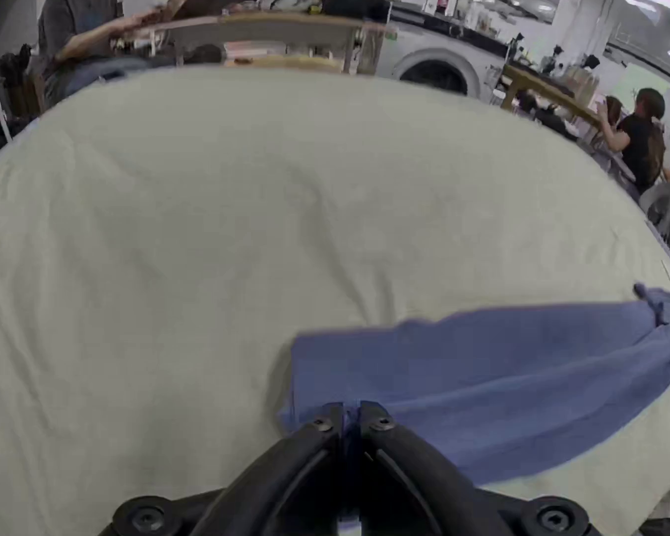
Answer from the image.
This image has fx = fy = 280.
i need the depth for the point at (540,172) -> 47.1cm
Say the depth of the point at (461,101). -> 74.7cm
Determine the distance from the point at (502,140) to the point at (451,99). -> 29.2cm
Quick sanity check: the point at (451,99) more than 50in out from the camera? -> no
